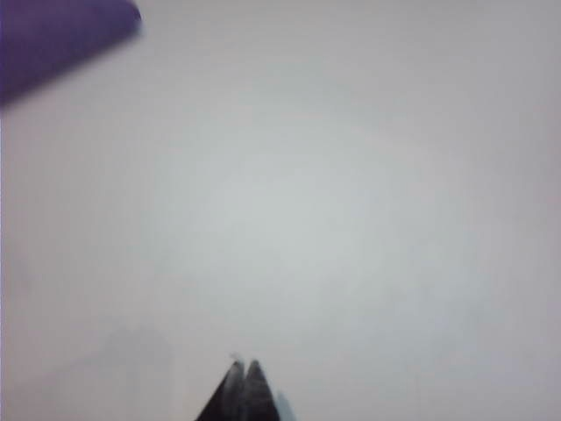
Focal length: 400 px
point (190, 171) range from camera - 20.7cm
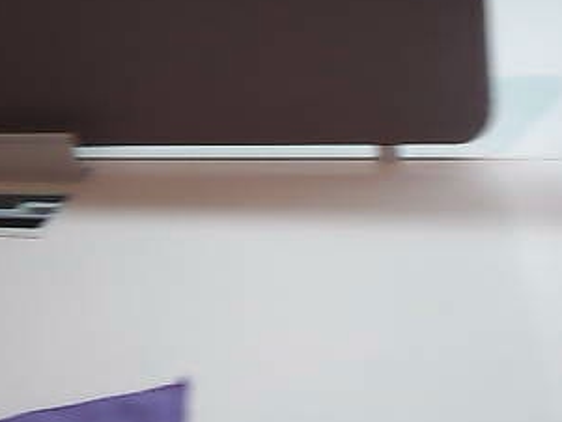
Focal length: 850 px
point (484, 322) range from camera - 59.7cm
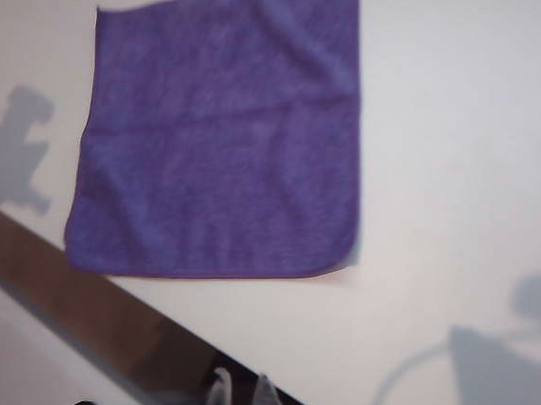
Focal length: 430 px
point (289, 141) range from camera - 38.7cm
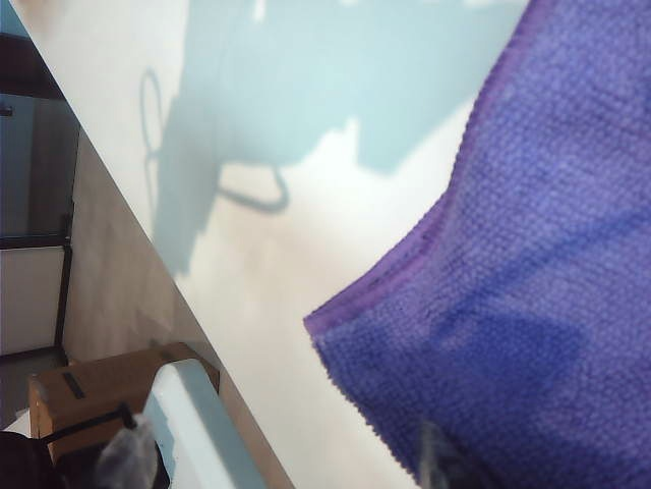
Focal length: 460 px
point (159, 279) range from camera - 182.9cm
